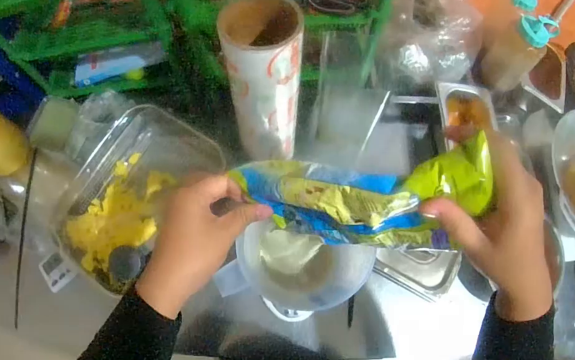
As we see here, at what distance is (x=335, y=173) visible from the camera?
0.276 meters

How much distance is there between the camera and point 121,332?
315mm

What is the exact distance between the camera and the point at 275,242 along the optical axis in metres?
0.549

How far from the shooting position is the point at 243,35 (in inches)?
17.14

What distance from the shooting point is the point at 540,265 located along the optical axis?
250 millimetres

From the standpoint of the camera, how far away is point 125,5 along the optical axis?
59.1 centimetres

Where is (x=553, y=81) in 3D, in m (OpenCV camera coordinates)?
(0.583, -0.237, 0.671)

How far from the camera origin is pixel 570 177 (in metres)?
0.648

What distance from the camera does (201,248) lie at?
13.27 inches

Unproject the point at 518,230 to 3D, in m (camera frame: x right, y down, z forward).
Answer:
(0.168, 0.030, 0.239)

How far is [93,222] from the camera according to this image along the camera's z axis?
588 millimetres

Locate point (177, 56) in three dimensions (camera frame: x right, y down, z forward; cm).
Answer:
(-20.0, -23.7, 67.7)

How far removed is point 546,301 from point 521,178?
4.58 inches
